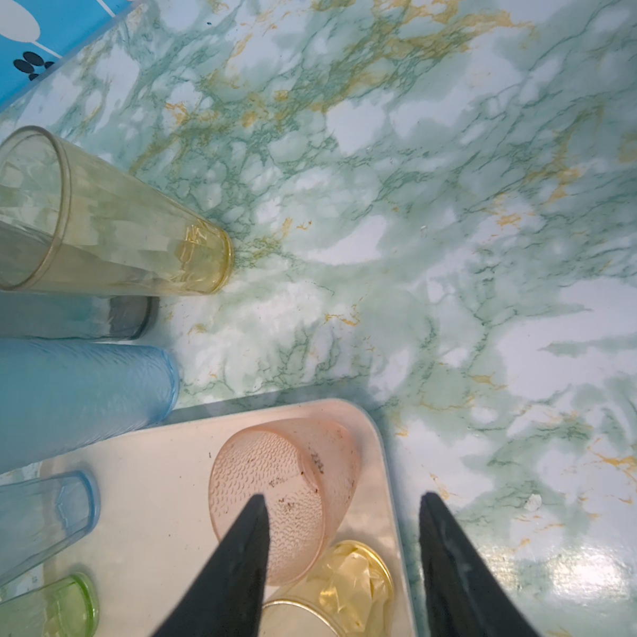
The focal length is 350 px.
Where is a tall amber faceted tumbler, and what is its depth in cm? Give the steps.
Pixel: (78, 229)
Endpoints: (71, 292), (132, 176)
Apparent span = sqrt((132 - 71)**2 + (292 - 176)**2) = 131 px
True span ~ 7.5 cm
Distance from the camera = focal length * true span / apparent span = 350 * 7.5 / 131 = 20.0 cm
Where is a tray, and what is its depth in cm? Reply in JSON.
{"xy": [145, 551], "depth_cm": 32.1}
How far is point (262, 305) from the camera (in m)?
0.29
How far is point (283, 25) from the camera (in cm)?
30.3
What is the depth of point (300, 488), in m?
0.17
